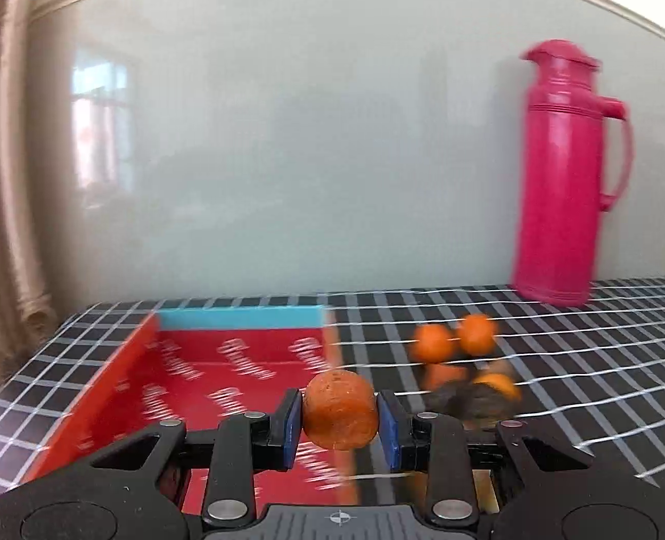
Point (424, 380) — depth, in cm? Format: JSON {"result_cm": 33.2}
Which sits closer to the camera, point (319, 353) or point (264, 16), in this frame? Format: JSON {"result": "point (319, 353)"}
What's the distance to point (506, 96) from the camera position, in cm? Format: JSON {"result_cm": 51.1}
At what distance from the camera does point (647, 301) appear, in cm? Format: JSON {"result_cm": 47.8}
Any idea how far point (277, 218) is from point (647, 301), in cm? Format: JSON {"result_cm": 61.7}
